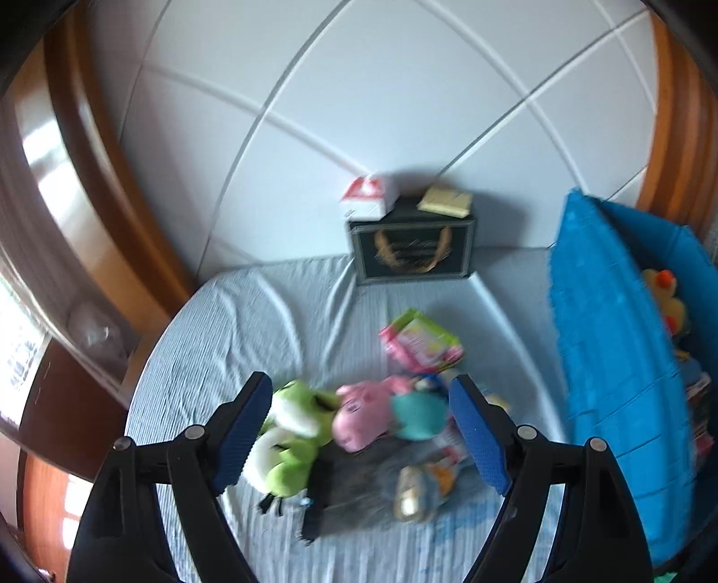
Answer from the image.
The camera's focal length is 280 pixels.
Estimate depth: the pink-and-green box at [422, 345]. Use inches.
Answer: 20.2 in.
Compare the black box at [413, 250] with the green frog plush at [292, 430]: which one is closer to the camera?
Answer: The green frog plush.
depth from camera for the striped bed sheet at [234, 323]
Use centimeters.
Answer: 66.3 cm.
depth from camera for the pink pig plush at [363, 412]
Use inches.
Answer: 14.5 in.
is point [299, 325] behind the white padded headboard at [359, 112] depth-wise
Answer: Yes.
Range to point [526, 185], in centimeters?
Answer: 58.0 cm.
